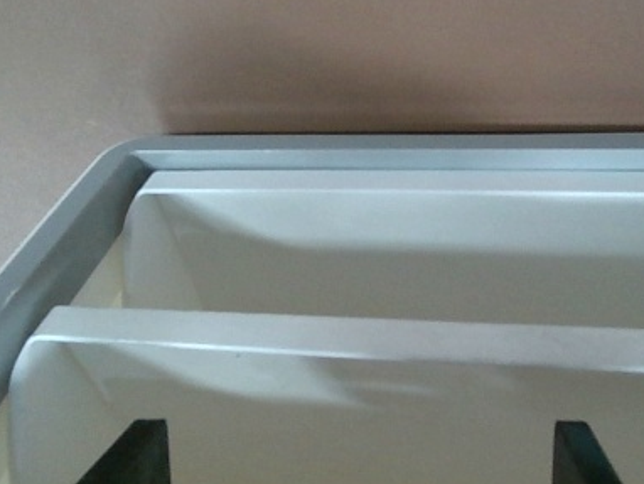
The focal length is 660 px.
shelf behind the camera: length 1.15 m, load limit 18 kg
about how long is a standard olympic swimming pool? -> an olympic swimming pool is 50 metres long.
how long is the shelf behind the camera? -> the shelf behind the camera is 1.15 m long.
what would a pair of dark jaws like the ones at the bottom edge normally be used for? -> they're normally used for gripping and picking things up.
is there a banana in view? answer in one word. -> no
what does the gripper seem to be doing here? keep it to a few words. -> reaching toward a pale, ridged plastic unit
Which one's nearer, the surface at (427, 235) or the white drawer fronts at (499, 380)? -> The white drawer fronts at (499, 380)
